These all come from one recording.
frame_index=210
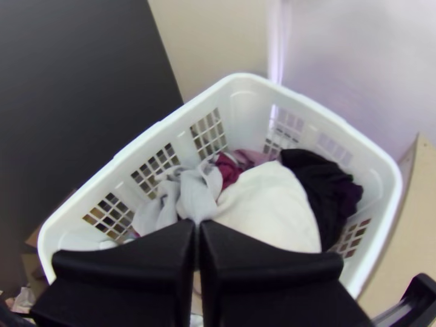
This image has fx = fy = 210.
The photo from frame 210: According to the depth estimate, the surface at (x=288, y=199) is 12.7 inches from the camera.
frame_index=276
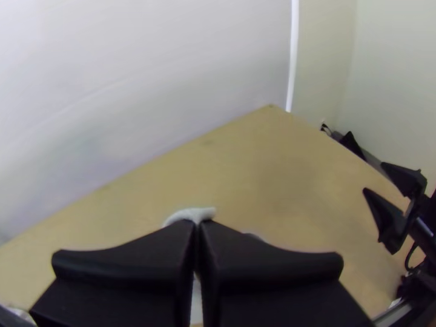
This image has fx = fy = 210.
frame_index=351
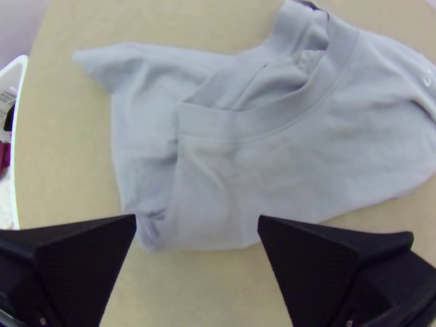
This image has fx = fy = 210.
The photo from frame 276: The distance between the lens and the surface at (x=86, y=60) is 14.2 inches.
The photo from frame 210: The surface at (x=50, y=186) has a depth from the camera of 27.3 inches.
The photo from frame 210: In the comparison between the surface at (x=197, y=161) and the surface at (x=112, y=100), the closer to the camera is the surface at (x=197, y=161).
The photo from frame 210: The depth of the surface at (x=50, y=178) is 26.9 inches.
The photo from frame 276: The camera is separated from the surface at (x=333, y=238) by 14.1 inches.
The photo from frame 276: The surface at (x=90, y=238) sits 14.9 inches from the camera.
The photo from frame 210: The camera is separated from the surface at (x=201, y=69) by 31.2 inches.
